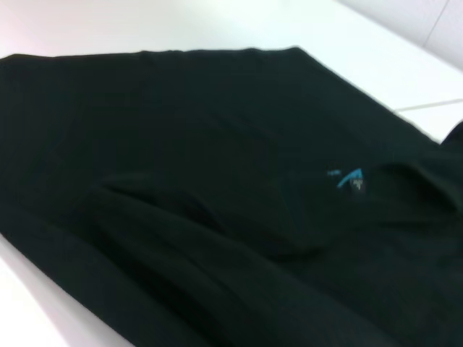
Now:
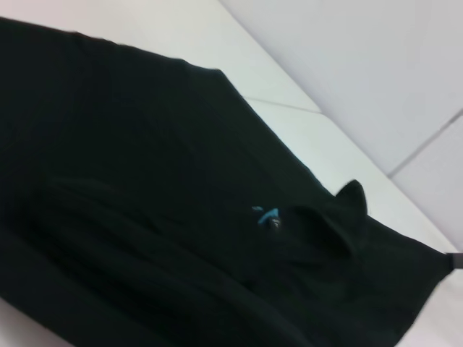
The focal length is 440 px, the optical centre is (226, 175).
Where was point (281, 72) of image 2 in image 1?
[431, 66]
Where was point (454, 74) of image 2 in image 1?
out of view
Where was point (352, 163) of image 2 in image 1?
out of view
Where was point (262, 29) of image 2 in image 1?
[396, 23]
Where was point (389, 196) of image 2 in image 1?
out of view
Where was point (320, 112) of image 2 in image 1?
out of view
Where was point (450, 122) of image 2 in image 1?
out of view
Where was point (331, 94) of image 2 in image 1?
out of view
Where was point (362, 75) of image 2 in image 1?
out of view
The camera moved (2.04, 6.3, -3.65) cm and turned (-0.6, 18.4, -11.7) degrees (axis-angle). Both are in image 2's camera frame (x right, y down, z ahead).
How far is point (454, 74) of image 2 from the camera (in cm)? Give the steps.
Match in image 1: out of view, so can't triangulate
Depth ≈ 83.3 cm
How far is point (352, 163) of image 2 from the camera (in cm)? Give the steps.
Match in image 1: out of view, so can't triangulate
Depth ≈ 81.8 cm
